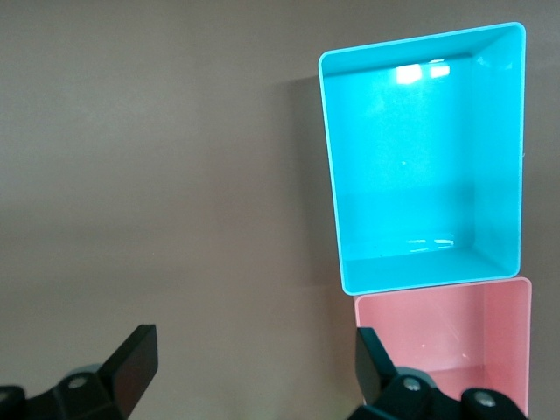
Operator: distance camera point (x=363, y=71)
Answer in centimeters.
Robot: 49.2 cm
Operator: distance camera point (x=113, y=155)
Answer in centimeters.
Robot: 53.8 cm
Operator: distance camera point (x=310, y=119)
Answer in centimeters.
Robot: 51.2 cm
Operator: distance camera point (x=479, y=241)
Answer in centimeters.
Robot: 53.4 cm
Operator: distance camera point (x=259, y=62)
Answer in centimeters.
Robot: 49.7 cm
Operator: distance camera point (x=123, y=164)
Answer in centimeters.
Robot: 54.1 cm
